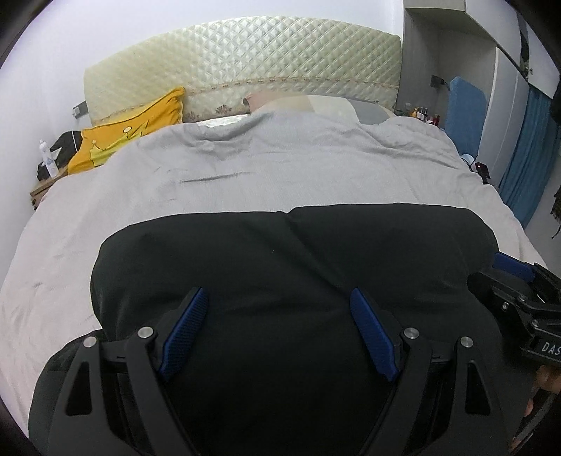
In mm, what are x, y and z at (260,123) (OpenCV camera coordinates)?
(-50, -303, 554)

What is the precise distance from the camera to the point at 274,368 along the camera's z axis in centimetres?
8.6

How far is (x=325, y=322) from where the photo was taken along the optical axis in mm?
103

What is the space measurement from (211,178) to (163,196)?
11.2 centimetres

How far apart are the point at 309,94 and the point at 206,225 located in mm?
896

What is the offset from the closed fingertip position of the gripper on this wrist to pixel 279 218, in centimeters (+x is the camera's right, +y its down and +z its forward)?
(0.1, -4.3, 1.6)

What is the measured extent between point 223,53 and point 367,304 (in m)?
1.059

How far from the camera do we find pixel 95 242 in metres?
0.314

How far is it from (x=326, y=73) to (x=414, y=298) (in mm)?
1059

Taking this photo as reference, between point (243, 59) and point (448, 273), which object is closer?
point (448, 273)

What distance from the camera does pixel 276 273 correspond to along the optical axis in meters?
0.121

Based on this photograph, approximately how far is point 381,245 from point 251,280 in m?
0.085

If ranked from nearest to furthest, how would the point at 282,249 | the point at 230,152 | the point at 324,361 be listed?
the point at 324,361
the point at 282,249
the point at 230,152

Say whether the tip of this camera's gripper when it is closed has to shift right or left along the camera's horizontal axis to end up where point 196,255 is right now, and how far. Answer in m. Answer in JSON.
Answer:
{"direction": "left", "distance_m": 0.051}

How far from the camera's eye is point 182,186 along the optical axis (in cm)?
41.8

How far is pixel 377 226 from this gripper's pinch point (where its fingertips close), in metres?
0.078

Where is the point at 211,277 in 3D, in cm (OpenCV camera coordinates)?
(-3.9, 2.7, 12.0)

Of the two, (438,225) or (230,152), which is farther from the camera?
(230,152)

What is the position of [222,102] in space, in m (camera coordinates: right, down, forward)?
(-0.260, -0.596, 0.848)

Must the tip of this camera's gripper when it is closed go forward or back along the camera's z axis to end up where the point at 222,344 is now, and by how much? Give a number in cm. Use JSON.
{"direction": "back", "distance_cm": 3.7}

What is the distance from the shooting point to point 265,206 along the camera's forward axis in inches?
15.35

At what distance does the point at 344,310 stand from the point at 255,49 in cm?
104.9

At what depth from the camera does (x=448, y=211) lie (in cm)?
14.1

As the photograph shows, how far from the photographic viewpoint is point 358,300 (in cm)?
10.1

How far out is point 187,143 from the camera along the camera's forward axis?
19.21 inches

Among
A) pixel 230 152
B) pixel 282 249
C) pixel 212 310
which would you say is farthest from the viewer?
pixel 230 152
